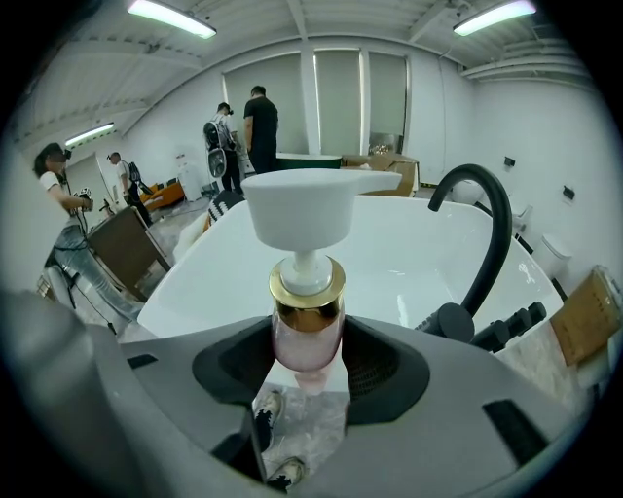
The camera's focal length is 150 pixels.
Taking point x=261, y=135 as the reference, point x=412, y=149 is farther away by 0.7 m.
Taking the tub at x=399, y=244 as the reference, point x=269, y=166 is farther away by 1.1 m.
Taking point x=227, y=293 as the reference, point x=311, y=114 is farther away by 1.6 m.
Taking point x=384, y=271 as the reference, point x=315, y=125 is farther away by 1.4 m.
